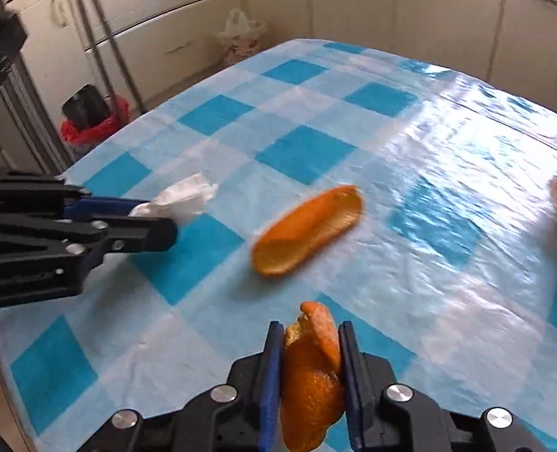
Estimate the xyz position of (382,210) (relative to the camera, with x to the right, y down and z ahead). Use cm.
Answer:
(6.3, -1.0, 19.0)

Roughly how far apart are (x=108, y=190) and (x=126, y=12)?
3.710 ft

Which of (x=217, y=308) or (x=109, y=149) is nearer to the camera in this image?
(x=217, y=308)

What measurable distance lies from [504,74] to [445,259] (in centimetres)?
101.7

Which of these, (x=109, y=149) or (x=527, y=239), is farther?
(x=109, y=149)

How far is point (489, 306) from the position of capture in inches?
5.40

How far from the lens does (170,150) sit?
0.262 meters

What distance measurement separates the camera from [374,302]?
0.493ft

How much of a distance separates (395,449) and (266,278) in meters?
0.118

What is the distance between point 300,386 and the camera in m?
0.087

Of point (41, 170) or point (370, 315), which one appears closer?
point (370, 315)

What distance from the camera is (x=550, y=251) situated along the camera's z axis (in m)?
0.150

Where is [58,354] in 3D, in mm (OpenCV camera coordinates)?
(-131, 70, 147)

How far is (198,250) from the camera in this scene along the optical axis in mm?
187

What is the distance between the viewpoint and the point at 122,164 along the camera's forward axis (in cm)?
26.0

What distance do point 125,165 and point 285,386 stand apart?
238 millimetres

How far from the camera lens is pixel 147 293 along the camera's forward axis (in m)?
0.170

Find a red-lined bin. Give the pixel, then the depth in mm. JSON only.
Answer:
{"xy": [92, 121], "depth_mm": 752}
